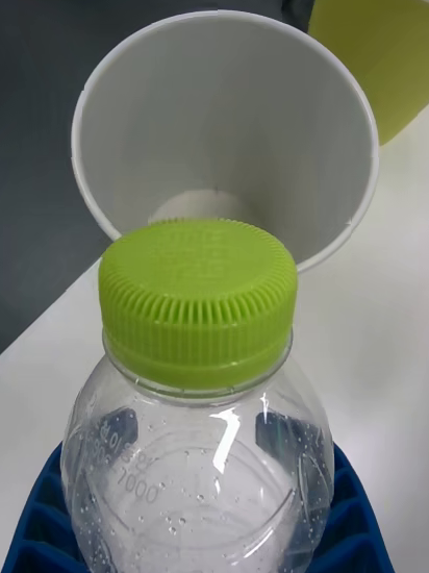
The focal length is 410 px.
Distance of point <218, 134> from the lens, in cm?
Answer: 41.6
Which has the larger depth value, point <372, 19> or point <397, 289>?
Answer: point <397, 289>
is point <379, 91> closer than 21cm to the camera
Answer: no
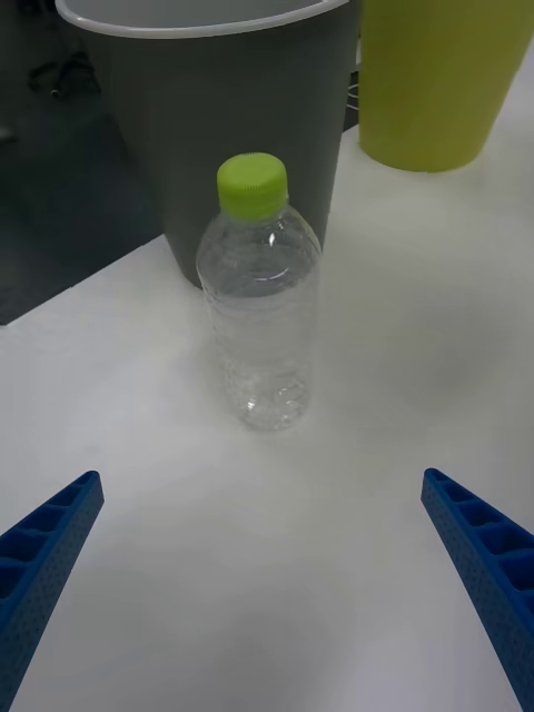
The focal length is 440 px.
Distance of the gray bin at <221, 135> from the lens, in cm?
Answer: 27.9
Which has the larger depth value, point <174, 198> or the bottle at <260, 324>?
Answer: point <174, 198>
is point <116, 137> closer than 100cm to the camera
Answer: no
